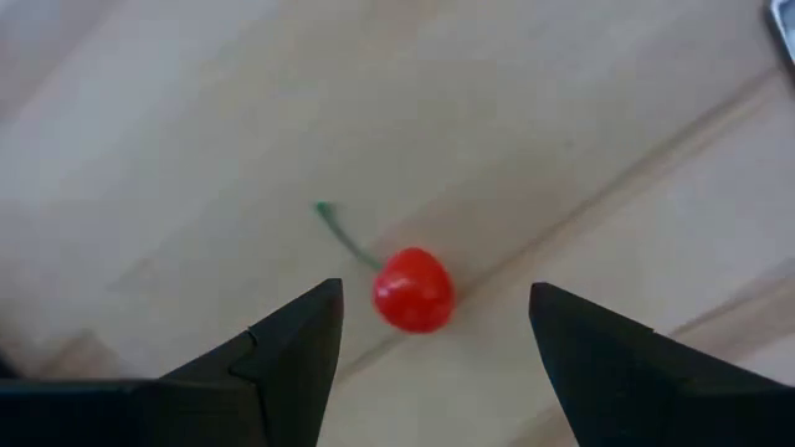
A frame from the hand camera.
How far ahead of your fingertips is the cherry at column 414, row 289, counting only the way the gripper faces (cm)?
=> The cherry at column 414, row 289 is 0.6 centimetres ahead.
